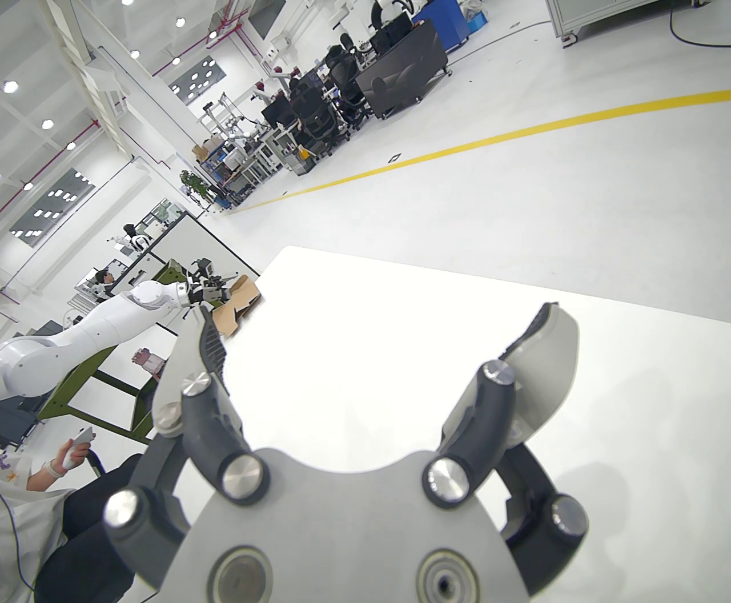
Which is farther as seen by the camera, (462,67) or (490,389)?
(462,67)

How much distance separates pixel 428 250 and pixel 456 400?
126.9 cm

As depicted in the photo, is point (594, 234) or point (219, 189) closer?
point (594, 234)

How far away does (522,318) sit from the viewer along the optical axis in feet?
0.907

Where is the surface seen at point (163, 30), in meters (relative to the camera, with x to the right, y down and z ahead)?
(-3.549, -4.461, 4.332)

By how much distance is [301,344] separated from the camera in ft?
1.595

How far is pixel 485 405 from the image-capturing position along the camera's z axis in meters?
0.069

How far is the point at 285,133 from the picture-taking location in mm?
3446

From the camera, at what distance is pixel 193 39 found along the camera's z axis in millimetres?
5018

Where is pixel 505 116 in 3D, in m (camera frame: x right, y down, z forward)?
(1.042, -1.226, 1.943)

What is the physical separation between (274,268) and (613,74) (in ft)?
7.497

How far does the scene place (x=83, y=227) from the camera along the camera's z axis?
4351 mm

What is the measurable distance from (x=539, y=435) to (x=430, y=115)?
3.321m

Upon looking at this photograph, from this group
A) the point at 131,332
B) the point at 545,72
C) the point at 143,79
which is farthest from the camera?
the point at 143,79

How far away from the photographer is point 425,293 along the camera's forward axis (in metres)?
0.383

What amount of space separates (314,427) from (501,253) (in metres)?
1.096

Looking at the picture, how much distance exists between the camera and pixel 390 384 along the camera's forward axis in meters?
0.326

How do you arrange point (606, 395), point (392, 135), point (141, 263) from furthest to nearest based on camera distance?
point (392, 135), point (141, 263), point (606, 395)

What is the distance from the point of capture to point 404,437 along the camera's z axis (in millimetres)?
276

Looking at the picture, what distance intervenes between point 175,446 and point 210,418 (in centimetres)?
1.9

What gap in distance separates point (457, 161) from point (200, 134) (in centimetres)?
453.2

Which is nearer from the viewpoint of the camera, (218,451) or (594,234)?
(218,451)

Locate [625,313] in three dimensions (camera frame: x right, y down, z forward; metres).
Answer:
(0.227, 0.027, 0.220)
